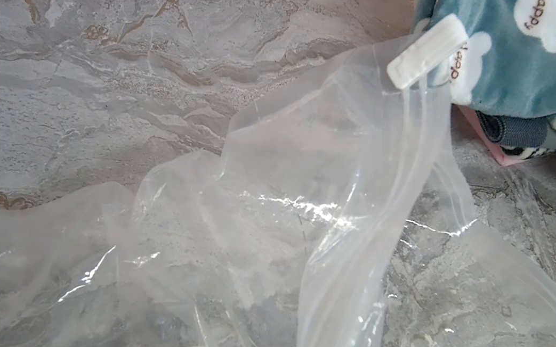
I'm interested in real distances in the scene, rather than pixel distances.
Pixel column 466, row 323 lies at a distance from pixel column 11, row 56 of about 18 inches.
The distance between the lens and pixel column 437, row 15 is 13 inches.
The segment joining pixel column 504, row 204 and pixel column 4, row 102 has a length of 19 inches.
